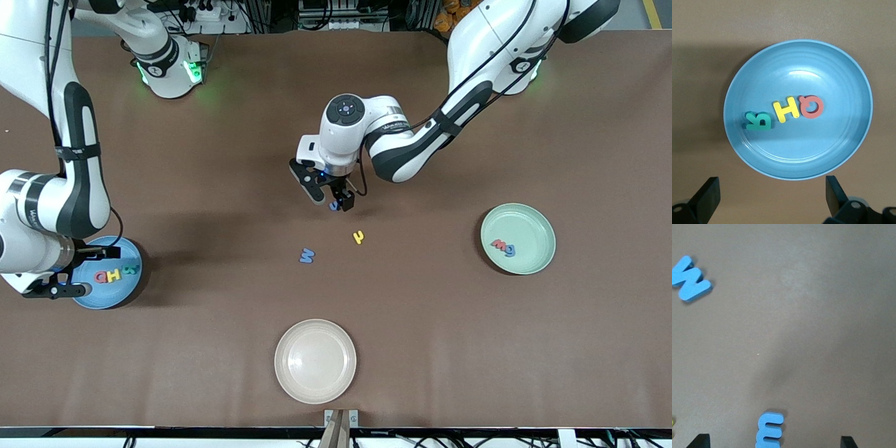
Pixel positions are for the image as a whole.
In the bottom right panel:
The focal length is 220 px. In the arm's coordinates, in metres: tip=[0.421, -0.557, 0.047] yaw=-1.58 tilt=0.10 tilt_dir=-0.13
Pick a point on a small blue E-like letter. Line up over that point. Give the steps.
Small blue E-like letter: at (770, 431)
Going straight down, the gripper lands at: (778, 428)
Error right in the image: about -0.008 m
Error up in the image: about -0.002 m
Image right, in the arm's axes = (cos(yaw), sin(yaw)) = (cos(-1.58), sin(-1.58)) = (-0.009, -1.000)
Image up, in the arm's axes = (-sin(yaw), cos(yaw)) = (1.000, -0.009)
Move = error right * image right + error up * image up = -0.008 * (-0.009, -1.000) + (-0.002) * (1.000, -0.009) = (-0.002, 0.008) m
Goal = tip + move = (0.421, -0.557) + (-0.002, 0.008) = (0.419, -0.549) m
Length of the move = sqrt((-0.002)^2 + 0.008^2) = 0.008 m
Lined up before moving (within 0.02 m)? 0.008 < 0.02, so yes
